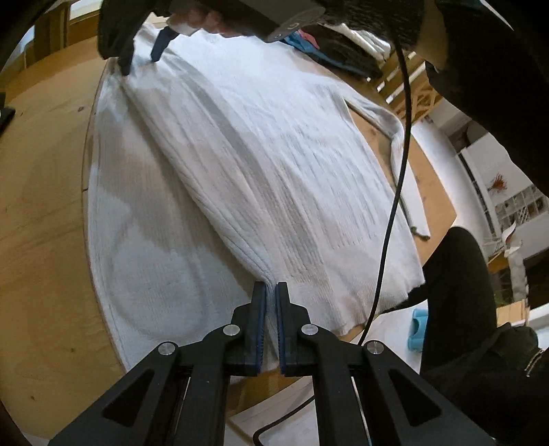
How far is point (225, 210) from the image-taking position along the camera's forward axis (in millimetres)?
127

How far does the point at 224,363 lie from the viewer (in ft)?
0.20

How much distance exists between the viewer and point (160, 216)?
0.12 m

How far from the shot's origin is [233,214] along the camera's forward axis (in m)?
0.13

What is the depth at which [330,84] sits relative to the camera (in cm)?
27.6

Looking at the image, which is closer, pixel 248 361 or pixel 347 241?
pixel 248 361

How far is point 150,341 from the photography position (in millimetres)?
97

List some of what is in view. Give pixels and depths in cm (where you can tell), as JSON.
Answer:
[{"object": "wooden table", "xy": [37, 212]}, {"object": "white ribbed knit sweater", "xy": [261, 165], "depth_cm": 15.2}, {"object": "black cable", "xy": [399, 191]}]

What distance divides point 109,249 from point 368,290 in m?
0.20

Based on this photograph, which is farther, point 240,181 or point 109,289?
point 240,181

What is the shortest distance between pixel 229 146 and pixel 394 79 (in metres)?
0.61

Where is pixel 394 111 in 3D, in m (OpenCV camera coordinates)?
(0.363, -0.357, 0.475)

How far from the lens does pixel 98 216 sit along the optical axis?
10.4 centimetres

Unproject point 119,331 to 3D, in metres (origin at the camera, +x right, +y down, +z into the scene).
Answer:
(-0.090, 0.059, 0.090)

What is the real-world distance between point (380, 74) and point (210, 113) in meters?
0.56

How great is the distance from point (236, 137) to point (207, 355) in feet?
0.47

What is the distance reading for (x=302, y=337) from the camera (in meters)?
0.07

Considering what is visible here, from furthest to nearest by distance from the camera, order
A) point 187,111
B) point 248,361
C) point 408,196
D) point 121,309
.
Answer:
point 408,196
point 187,111
point 121,309
point 248,361
